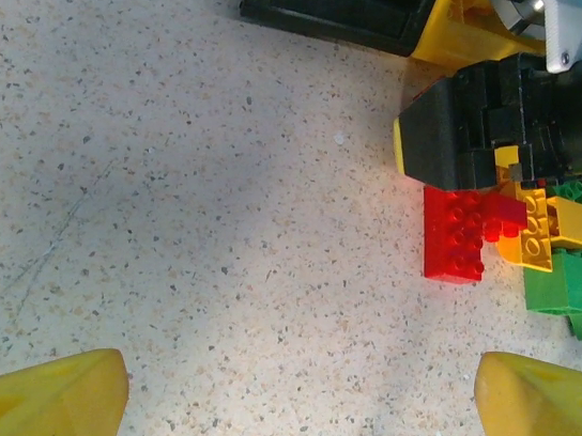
In camera coordinates, point (472, 259) has a depth of 266 mm.
A straight line from point (515, 29) to point (253, 119) would be 154 mm long.
Seen from the camera, of point (75, 128) and point (253, 119) the further one is point (253, 119).
From where the picture was taken, point (525, 186) is about 226 mm away.
Measured in 3D, the distance from point (168, 372) to point (32, 198) is 104 mm.
The camera sees point (515, 29) at a depth of 224 mm.
Point (32, 198) appears at a camera distance of 195 mm.
The picture puts point (168, 372) at a depth of 198 mm.
